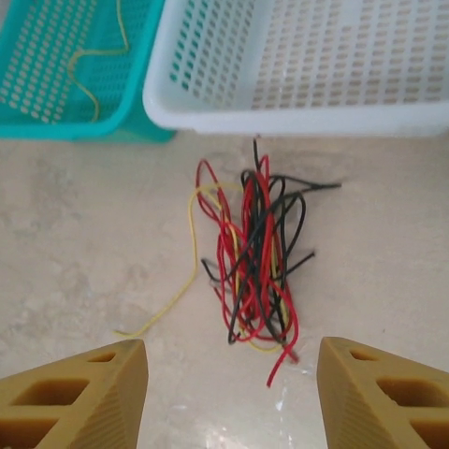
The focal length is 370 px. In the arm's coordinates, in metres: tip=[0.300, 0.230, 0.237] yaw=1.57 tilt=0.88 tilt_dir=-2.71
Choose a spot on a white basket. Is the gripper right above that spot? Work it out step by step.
White basket: pixel (395, 67)
Where the gripper would land: (364, 344)
Error right in the image ~ 0.051 m
Error up in the image ~ 0.226 m
Image right, in the arm's axes = (cos(yaw), sin(yaw)) = (cos(1.57), sin(1.57)) = (0.001, 1.000)
Image up, in the arm's axes = (-sin(yaw), cos(yaw)) = (-1.000, 0.001)
Move = error right * image right + error up * image up = 0.051 * (0.001, 1.000) + 0.226 * (-1.000, 0.001) = (-0.226, 0.051) m
Goal = tip + move = (0.300, 0.230) + (-0.226, 0.051) = (0.074, 0.281) m
Distance to move = sqrt((-0.226)**2 + 0.051**2) = 0.232 m
Lined up (within 0.02 m)? 0.232 >= 0.02, so no
